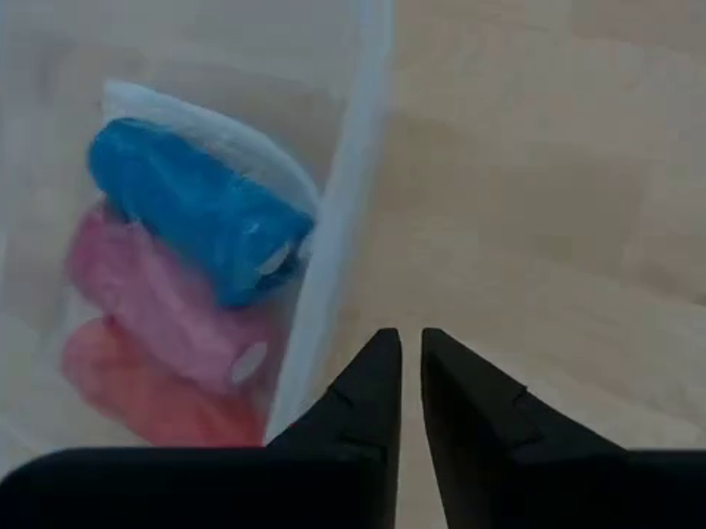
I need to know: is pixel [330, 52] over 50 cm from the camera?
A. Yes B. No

B

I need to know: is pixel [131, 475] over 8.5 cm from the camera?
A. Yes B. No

B

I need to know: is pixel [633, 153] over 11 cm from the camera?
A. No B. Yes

B

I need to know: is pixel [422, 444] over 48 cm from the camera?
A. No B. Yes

A

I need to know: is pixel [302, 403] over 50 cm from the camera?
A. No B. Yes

A

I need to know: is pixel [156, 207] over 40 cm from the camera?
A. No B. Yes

A

